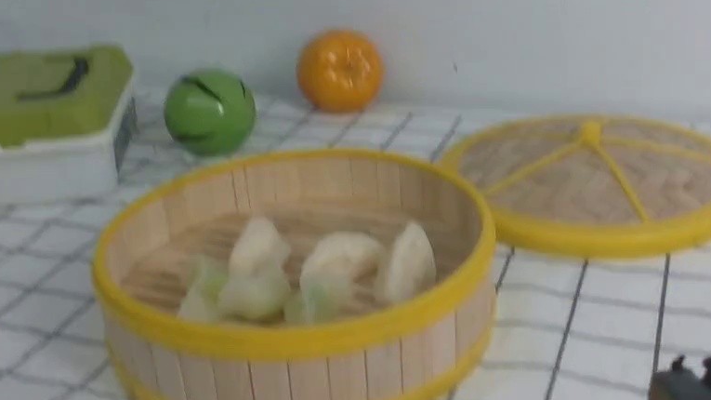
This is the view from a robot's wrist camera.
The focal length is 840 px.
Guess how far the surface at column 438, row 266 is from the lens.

That's 49.9 centimetres.

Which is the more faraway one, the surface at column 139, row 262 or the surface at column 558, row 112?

Probably the surface at column 558, row 112.

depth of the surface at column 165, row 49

Estimated at 93.5 centimetres.

